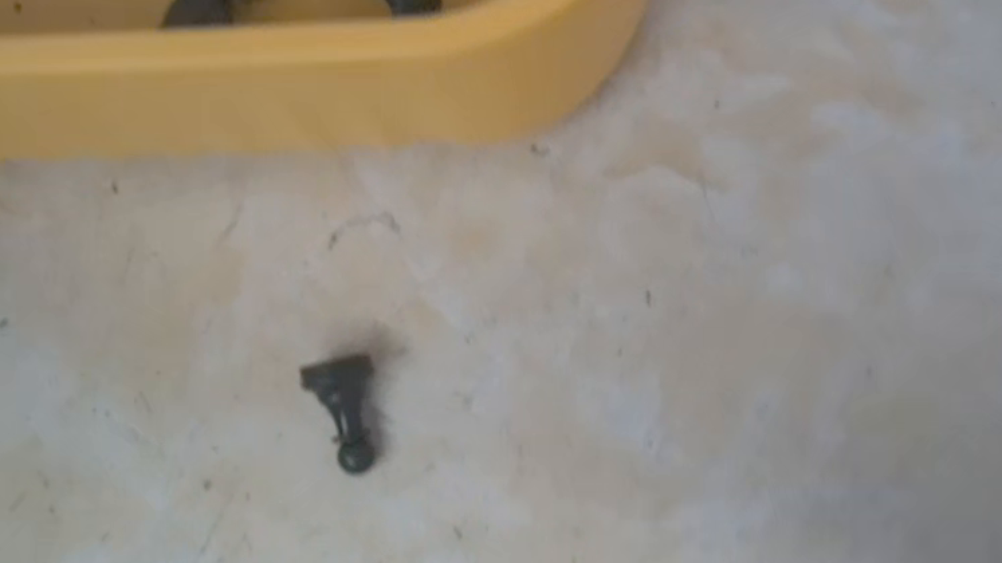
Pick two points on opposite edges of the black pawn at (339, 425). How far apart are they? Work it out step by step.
Real size ≈ 2.2 cm
Edges: (336, 357), (341, 467)
Size in pixels = sqrt((341 - 336)^2 + (467 - 357)^2) = 110 px
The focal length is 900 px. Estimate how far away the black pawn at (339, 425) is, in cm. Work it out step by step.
Depth = focal length * real size / size in pixels = 900 * 2.2 / 110 = 18.0 cm
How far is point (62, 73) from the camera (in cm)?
14.4
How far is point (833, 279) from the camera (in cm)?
20.1
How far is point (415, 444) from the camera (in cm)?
20.2
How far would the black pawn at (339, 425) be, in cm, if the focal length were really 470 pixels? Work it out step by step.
Depth = focal length * real size / size in pixels = 470 * 2.2 / 110 = 9.4 cm
